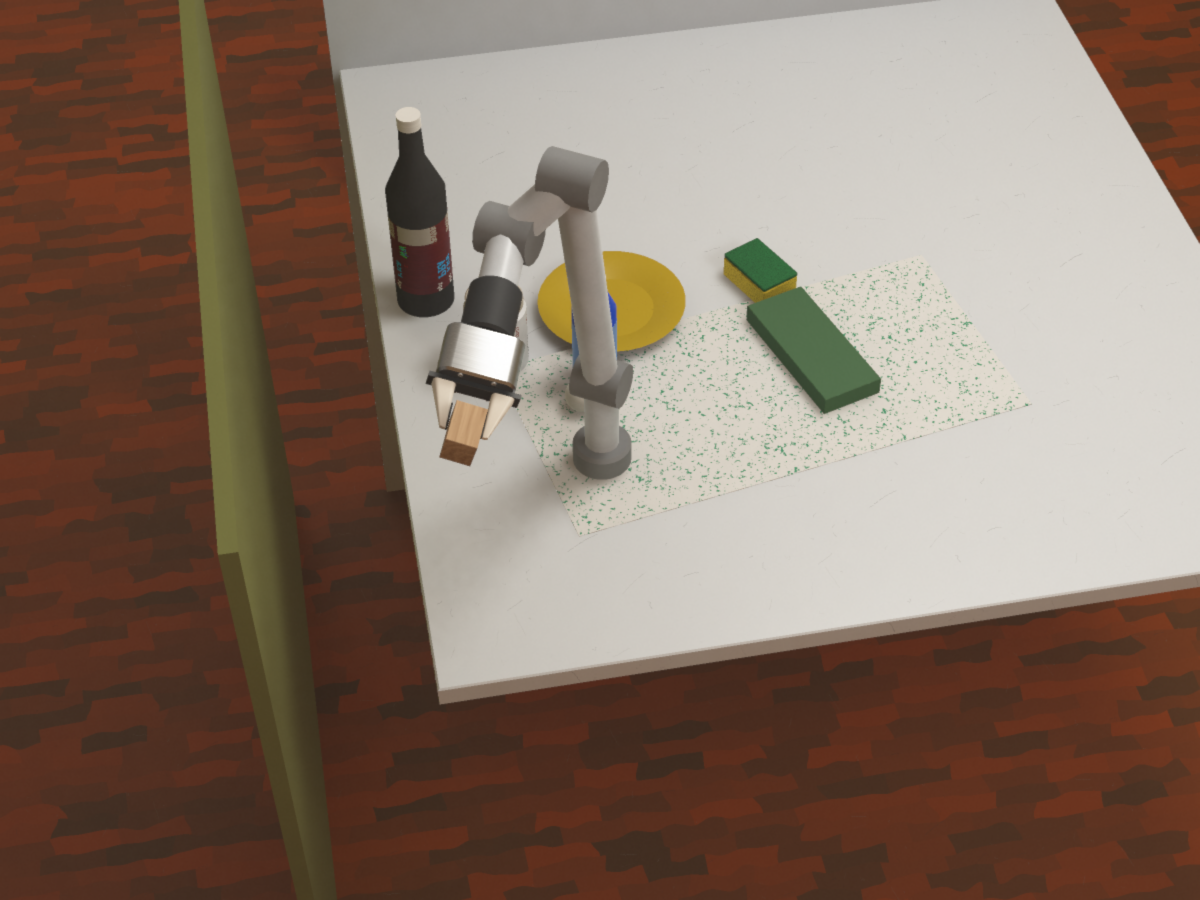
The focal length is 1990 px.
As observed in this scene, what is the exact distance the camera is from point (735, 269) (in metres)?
2.626

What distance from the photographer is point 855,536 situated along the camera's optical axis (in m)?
2.349

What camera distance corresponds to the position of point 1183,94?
4.467 meters

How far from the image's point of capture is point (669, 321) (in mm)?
2580

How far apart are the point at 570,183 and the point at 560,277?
636 mm

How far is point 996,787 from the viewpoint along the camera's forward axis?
3221 mm

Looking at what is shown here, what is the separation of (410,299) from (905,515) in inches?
27.74

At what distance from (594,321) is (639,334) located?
37.4cm

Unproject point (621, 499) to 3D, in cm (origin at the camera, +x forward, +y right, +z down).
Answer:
(239.0, 2.6, 5.9)

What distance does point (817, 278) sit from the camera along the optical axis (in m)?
2.658

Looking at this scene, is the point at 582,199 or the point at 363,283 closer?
the point at 582,199

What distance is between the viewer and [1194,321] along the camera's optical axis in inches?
102.15

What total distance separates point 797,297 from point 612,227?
29.7 cm

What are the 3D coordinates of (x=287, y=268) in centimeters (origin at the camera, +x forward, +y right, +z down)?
(409.4, -64.2, -37.3)

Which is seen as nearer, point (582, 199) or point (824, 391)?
point (582, 199)

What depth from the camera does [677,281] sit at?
103.47 inches

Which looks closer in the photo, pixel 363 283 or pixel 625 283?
pixel 625 283
